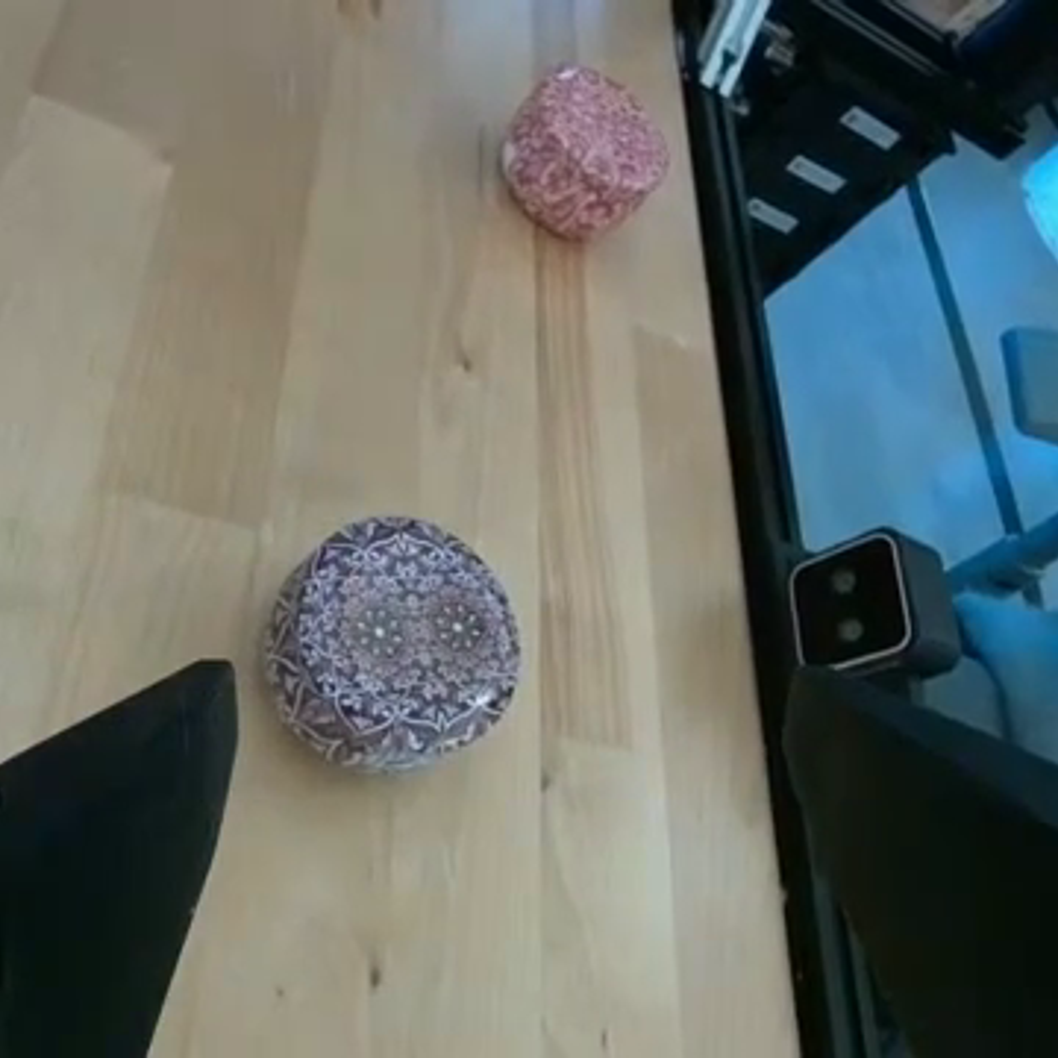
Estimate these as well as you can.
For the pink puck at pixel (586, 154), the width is 6.8 cm.
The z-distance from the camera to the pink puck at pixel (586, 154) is 36.4 cm.
